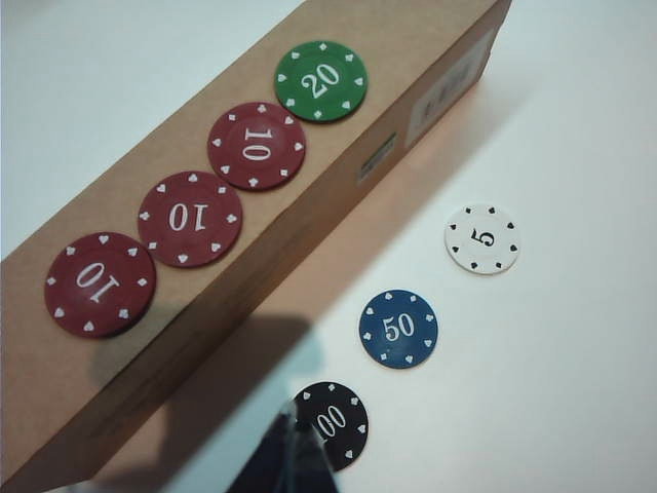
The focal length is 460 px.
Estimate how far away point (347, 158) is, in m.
0.193
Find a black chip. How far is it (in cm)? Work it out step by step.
Location: (332, 424)
Edges: (313, 384), (360, 453)
Span in pixels = √((360 - 313)² + (453 - 384)²) = 83 px
Physical span ≈ 3.7 cm
Distance from the camera = focal length · physical span / span in pixels = 460 · 3.7 / 83 = 20.5 cm
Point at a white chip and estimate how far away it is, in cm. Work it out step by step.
Location: (482, 238)
Edges: (445, 239), (518, 239)
Span in pixels = 518 - 445 = 73 px
Physical span ≈ 3.8 cm
Distance from the camera = focal length · physical span / span in pixels = 460 · 3.8 / 73 = 23.9 cm
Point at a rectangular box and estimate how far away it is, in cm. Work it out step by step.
Location: (269, 238)
Edges: (145, 137), (286, 274)
Span in pixels = √((286 - 145)² + (274 - 137)²) = 197 px
Physical span ≈ 8.6 cm
Distance from the camera = focal length · physical span / span in pixels = 460 · 8.6 / 197 = 20.1 cm
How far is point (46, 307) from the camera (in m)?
0.166
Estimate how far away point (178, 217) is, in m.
0.174
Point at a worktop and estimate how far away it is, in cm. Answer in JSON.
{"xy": [576, 390], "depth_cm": 22.2}
